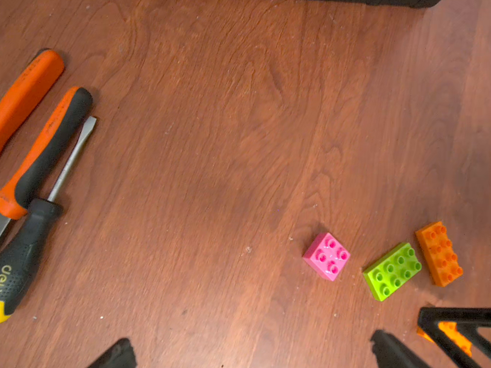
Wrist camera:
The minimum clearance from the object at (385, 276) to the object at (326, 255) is 3.3 cm.
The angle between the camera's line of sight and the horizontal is 73°.
